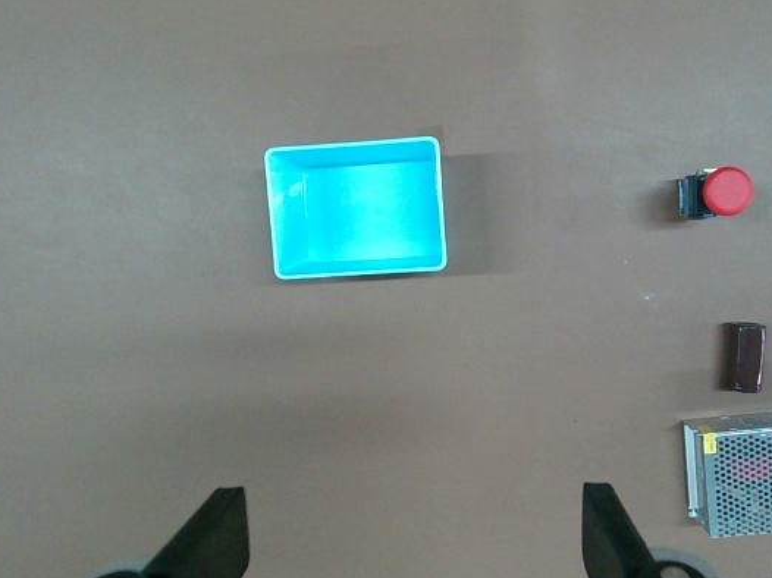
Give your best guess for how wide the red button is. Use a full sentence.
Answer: The real width of the red button is roughly 1.5 in.
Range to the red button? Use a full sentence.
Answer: The red button sits 17.6 in from the camera.
